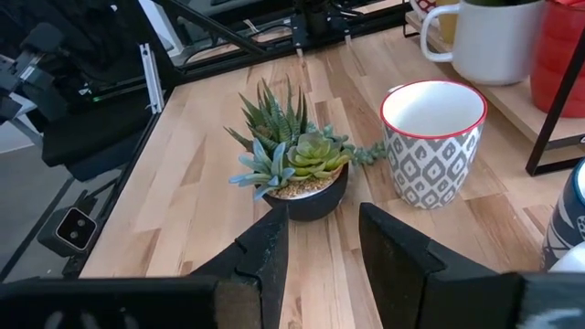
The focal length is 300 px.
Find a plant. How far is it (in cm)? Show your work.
Location: (317, 156)
Opposite edges: (288, 157), (351, 152)
Span in the image = √((351 − 288)² + (157 − 152)²) = 63 px
True span ≈ 6.1 cm
Depth = focal length × true span / span in the image = 300 × 6.1 / 63 = 29.0 cm
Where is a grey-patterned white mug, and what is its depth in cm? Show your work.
Location: (433, 111)
Opposite edges: (408, 202), (441, 80)
Span in the image = √((441 − 408)² + (202 − 80)²) = 126 px
True span ≈ 12.2 cm
Depth = focal length × true span / span in the image = 300 × 12.2 / 126 = 29.0 cm
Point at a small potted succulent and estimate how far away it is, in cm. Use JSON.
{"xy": [297, 164], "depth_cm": 28.4}
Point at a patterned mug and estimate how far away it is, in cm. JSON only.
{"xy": [565, 232], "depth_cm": 18.2}
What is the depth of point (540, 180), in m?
0.295
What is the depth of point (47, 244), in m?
0.340
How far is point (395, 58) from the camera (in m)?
0.542
